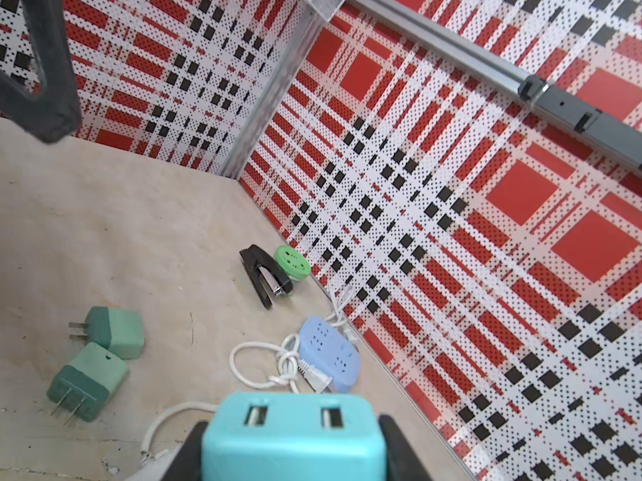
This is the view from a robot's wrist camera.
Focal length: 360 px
Distance of the teal USB charger plug at pixel x=294, y=471 from the lens in mm?

74 millimetres

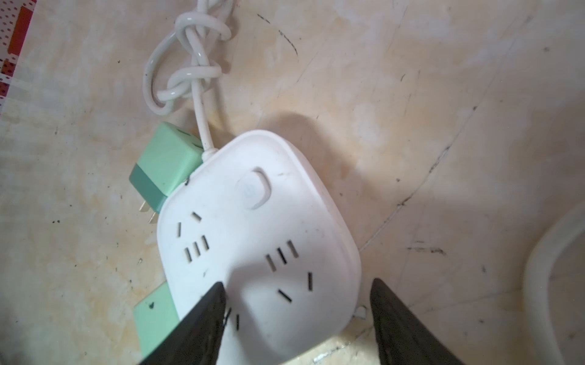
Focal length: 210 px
Distance of the surface at x=364, y=127 from the lens in mm?

114 millimetres

